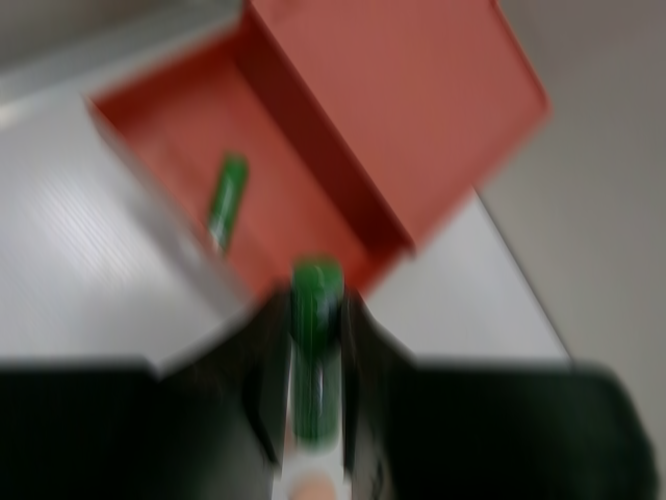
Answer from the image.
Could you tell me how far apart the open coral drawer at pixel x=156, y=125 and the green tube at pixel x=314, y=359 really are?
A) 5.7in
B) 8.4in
B)

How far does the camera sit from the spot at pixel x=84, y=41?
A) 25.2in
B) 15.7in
B)

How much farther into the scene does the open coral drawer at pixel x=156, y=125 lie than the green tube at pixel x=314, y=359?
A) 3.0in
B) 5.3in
B)

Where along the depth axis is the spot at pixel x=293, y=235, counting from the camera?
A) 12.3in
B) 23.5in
A)

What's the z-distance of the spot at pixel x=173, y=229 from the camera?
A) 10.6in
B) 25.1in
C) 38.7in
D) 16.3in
D)

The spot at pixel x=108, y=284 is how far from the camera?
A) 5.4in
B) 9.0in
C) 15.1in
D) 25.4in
C)

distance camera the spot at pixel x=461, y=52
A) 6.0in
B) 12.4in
B)

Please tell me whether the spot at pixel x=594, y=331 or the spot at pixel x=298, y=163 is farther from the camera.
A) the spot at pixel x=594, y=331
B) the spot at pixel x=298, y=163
A)

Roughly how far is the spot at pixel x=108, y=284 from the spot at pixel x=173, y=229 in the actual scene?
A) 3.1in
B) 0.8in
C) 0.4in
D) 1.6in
A)

